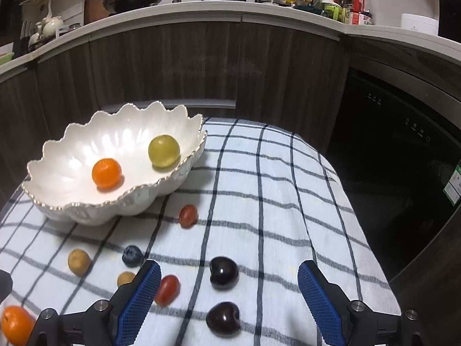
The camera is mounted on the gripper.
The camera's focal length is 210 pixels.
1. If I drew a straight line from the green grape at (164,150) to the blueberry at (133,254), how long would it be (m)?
0.150 m
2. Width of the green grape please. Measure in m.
0.045 m
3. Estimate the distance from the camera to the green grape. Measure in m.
0.273 m
